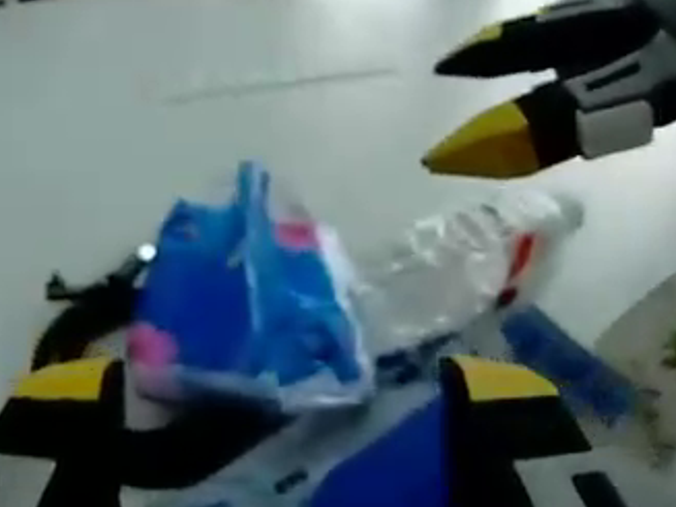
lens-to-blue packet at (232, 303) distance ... 7.2 inches
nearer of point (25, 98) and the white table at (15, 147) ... The white table at (15, 147)
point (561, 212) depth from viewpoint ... 10.0 inches
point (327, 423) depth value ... 7.3 inches
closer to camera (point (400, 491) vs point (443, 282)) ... Point (400, 491)
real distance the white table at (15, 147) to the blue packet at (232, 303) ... 11.0 inches
